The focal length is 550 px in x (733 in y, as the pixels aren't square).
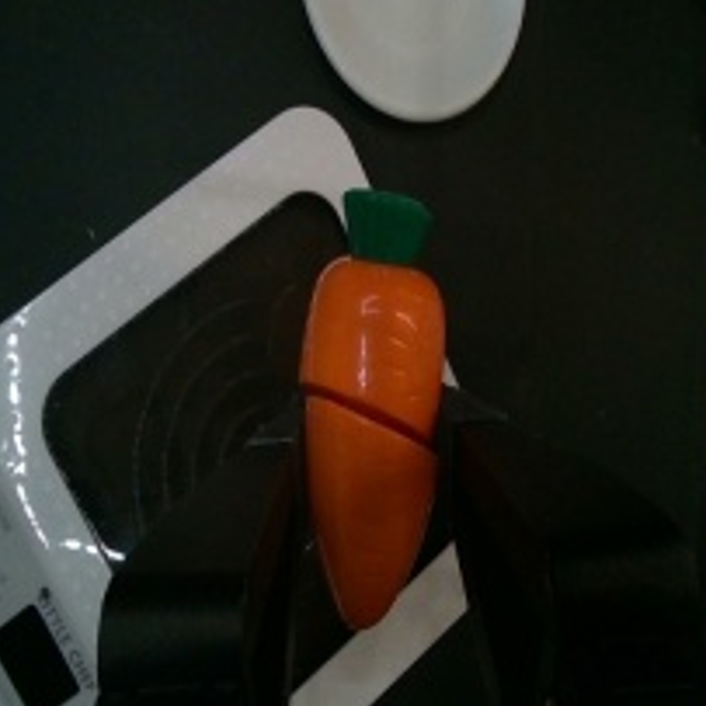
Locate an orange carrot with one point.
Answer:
[377, 432]

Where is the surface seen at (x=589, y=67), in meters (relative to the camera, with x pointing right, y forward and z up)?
(0.114, 0.257, 0.103)

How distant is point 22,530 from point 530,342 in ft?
0.71

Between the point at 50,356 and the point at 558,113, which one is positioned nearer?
the point at 50,356

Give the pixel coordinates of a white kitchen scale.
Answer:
[102,405]

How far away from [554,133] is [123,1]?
0.19 meters

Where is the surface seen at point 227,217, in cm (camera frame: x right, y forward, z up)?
(-4.8, 21.0, 3.9)

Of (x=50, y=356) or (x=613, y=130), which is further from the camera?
(x=613, y=130)

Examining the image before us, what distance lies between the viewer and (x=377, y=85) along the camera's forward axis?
0.23m

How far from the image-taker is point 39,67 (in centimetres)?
20.8

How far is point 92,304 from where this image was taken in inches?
7.78

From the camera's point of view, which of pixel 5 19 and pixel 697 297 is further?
pixel 697 297

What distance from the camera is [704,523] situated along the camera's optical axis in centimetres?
28.2

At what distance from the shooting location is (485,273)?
9.84 inches

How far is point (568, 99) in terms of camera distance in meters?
0.26

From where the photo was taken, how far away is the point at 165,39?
21.7 centimetres

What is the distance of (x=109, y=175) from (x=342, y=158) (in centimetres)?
9.3

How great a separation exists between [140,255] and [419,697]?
183 millimetres

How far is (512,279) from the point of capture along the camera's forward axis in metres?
0.25
